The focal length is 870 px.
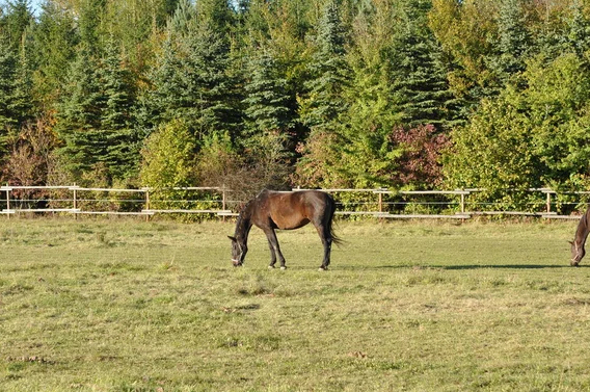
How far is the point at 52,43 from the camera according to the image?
70.5 metres

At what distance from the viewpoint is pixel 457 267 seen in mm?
19161

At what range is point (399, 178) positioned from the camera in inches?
1483

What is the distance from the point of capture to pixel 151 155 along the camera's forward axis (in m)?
40.1

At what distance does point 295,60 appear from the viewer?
50014mm

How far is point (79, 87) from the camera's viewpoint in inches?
1831

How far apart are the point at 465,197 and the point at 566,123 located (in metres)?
5.48

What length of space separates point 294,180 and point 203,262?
2044 cm

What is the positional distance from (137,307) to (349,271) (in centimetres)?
554

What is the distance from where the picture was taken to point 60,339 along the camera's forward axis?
37.8 ft

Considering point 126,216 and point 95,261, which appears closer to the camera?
point 95,261

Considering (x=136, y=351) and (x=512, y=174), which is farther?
(x=512, y=174)

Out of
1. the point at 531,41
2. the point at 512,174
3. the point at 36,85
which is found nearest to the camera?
the point at 512,174

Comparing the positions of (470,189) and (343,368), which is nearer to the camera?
(343,368)

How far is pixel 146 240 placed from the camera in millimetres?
27790

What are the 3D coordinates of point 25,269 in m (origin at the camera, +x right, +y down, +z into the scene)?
(-5.69, 1.56, 18.43)

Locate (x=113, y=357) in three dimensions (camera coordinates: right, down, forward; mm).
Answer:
(-2197, 1951, 10580)

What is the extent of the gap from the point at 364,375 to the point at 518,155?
26.2 meters

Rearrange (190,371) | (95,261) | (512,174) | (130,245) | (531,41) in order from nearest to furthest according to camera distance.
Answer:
(190,371) < (95,261) < (130,245) < (512,174) < (531,41)

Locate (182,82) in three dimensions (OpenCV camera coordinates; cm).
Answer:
(-593, -596, 4596)

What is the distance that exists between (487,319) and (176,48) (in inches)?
1837

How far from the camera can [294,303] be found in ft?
46.0

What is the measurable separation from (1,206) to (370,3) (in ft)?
119
